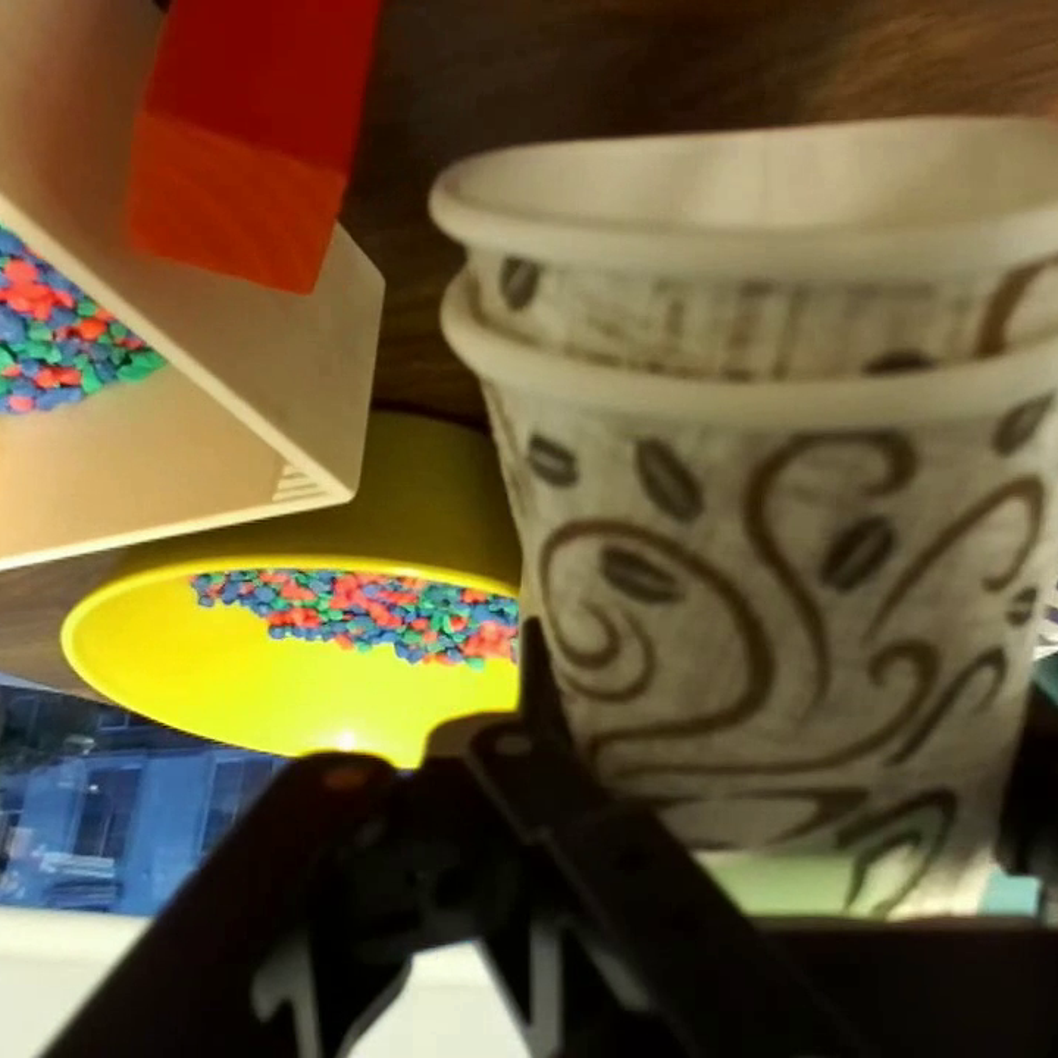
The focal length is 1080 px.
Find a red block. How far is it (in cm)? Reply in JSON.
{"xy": [250, 112], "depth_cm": 14.8}
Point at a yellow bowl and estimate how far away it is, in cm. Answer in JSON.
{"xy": [276, 695], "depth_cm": 39.9}
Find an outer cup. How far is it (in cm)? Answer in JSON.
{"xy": [792, 534], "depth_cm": 9.7}
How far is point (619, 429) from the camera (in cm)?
9.5
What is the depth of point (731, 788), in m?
0.117
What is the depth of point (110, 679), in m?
0.328
